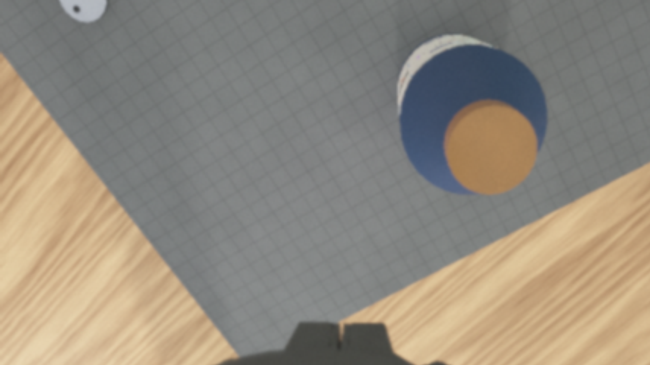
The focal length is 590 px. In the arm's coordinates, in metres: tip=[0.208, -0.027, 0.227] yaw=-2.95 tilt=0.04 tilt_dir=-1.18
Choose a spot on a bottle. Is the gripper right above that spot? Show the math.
Bottle: pixel (480, 130)
Where the gripper would land: (371, 146)
Offset right in the picture ≈ 0.041 m
Offset up in the picture ≈ 0.041 m
Picture right, in the arm's axes = (cos(yaw), sin(yaw)) = (cos(-2.95), sin(-2.95)) = (-0.982, -0.190)
Picture up, in the arm's axes = (-sin(yaw), cos(yaw)) = (0.190, -0.982)
Move = offset right · picture right + offset up · picture up = 0.041 · (-0.982, -0.190) + 0.041 · (0.190, -0.982) = (-0.032, -0.048) m
Goal = tip + move = (0.208, -0.027) + (-0.032, -0.048) = (0.176, -0.075) m
Length of the move = √((-0.032)² + (-0.048)²) = 0.058 m
Lined up (within 0.02 m)? 0.058 ≥ 0.02, so no
